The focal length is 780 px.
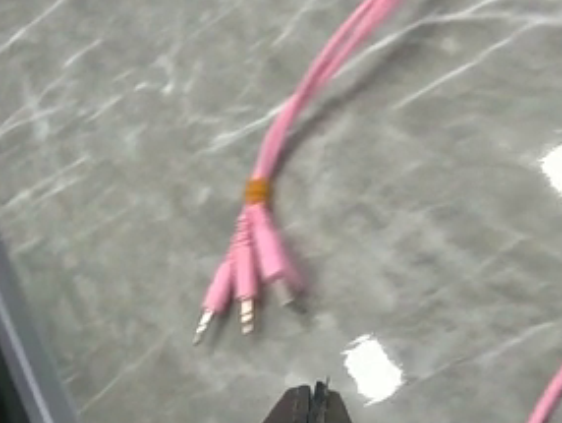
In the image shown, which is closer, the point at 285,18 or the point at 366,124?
the point at 366,124

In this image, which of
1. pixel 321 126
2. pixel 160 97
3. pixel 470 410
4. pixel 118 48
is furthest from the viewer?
pixel 118 48

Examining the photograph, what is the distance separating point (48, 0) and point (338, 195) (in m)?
0.244

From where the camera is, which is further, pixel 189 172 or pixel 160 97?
pixel 160 97

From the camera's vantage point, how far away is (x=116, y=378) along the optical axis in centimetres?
33.0

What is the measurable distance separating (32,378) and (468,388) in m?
0.209

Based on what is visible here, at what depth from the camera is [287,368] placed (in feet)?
0.931

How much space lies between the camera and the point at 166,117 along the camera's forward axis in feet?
1.212

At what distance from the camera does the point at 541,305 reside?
240 mm

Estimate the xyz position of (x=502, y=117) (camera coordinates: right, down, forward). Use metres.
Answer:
(0.078, -0.033, 0.272)

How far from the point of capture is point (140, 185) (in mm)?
363

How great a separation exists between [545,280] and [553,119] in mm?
57

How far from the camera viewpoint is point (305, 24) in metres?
0.341

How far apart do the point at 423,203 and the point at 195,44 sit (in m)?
0.152

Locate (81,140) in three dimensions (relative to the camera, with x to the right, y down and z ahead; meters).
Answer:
(-0.098, -0.034, 0.398)

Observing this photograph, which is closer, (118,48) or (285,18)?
(285,18)

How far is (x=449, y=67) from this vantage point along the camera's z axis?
29.2cm

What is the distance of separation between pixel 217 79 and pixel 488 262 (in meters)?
0.161

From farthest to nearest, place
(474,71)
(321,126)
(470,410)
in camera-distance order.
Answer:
(321,126), (474,71), (470,410)

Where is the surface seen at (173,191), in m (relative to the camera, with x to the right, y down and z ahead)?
(-0.047, -0.008, 0.349)

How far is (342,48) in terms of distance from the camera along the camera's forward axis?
302 mm

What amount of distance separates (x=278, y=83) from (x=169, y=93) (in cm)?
6.1

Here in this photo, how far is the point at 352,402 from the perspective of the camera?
0.867 ft
